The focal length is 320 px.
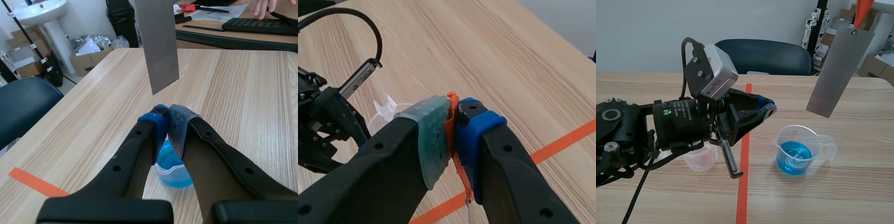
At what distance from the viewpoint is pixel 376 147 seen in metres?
0.091

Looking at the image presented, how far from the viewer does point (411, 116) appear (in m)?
0.105

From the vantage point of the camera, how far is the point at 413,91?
63.9cm

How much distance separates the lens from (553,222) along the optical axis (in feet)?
0.203

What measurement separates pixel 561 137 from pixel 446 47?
0.326 metres

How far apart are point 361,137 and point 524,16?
0.553 metres

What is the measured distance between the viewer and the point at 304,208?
0.229 feet

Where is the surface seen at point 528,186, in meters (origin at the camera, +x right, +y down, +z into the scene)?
(0.019, 0.017, 0.072)

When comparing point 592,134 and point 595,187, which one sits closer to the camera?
point 595,187

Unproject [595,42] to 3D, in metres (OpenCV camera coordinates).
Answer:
(0.557, -0.261, 1.148)

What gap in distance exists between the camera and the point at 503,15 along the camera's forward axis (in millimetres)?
751

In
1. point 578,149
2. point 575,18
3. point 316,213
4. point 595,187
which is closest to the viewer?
point 316,213

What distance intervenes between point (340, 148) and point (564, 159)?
0.379 meters

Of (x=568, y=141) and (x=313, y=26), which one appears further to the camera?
(x=313, y=26)

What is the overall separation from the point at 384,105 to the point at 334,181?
0.561 metres

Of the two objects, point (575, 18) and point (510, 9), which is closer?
point (510, 9)

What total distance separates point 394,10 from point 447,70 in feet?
0.900

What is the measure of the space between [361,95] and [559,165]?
15.63 inches

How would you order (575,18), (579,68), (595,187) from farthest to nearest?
(575,18) → (579,68) → (595,187)

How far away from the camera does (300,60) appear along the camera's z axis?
0.753 m

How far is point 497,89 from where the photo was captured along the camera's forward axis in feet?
1.998

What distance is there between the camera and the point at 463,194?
0.483 metres

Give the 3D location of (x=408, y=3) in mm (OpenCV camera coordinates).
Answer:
(-100, -280, 840)
